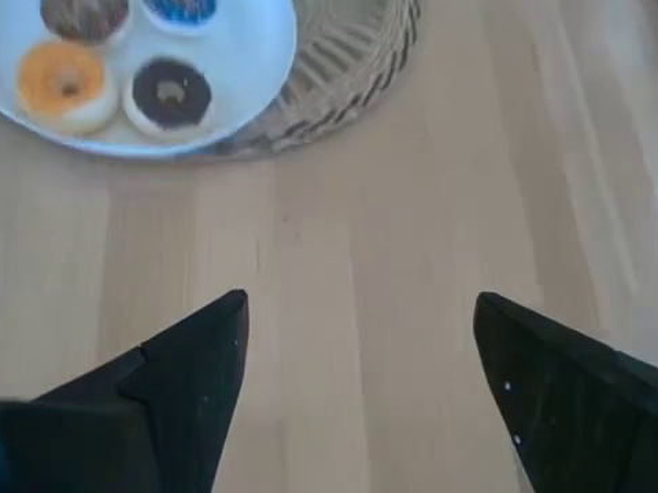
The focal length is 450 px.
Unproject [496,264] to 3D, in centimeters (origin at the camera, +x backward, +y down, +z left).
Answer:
(-31.3, 1.3, -11.8)

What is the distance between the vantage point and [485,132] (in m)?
0.349

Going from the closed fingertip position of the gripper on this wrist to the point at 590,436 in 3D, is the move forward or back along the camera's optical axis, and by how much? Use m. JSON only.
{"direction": "back", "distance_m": 0.039}

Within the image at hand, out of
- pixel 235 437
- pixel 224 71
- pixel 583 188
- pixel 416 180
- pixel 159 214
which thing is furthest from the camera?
pixel 583 188

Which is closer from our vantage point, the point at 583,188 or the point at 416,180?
the point at 416,180

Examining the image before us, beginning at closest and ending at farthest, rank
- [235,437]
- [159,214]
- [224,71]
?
[235,437] < [159,214] < [224,71]

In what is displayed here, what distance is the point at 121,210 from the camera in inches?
9.81

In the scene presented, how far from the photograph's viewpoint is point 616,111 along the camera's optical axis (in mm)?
403

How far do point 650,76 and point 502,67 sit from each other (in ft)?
0.583

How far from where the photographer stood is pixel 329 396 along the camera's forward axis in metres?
0.253

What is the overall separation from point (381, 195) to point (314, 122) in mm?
67

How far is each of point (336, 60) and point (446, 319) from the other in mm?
199

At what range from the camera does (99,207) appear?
0.246m

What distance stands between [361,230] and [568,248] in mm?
166

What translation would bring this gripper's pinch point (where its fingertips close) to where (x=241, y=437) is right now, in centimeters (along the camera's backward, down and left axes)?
(-12.3, 8.2, 5.5)

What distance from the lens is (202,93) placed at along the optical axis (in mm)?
254

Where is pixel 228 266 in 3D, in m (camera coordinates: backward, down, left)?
(-0.258, 0.011, 0.059)

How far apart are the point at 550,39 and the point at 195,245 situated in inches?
14.66

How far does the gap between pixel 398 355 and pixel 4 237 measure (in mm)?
227

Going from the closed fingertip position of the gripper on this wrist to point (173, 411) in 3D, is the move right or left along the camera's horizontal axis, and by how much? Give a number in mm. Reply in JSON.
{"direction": "left", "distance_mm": 32}

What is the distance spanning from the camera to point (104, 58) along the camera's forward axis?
0.254 m

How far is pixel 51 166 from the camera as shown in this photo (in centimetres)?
24.5

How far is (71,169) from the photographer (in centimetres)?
24.8

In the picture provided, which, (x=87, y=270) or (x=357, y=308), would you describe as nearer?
(x=87, y=270)

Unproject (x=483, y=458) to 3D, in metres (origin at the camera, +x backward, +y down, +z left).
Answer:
(-0.268, 0.128, -0.093)

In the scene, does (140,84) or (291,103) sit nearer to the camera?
(140,84)

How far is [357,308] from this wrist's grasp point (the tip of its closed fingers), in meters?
0.165
